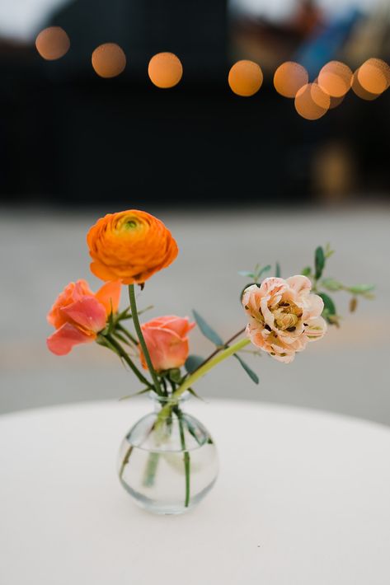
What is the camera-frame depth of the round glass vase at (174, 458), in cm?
59.3
